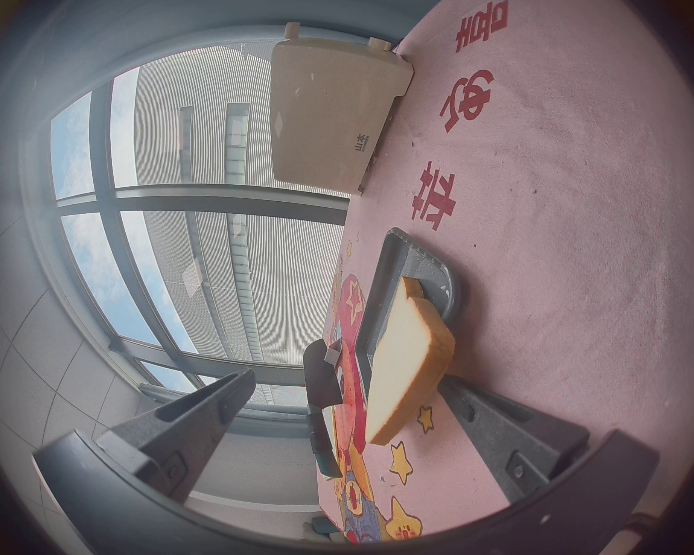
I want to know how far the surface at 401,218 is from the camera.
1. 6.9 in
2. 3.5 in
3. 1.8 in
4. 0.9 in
1.
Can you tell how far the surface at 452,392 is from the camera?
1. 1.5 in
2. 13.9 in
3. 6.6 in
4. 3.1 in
4.
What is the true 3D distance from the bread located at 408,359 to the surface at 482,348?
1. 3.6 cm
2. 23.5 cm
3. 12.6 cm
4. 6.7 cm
1.
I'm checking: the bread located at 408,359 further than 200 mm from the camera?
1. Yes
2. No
2.
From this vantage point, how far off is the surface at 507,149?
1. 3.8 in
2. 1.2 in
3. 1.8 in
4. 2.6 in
4.
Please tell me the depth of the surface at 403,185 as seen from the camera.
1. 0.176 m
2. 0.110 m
1.
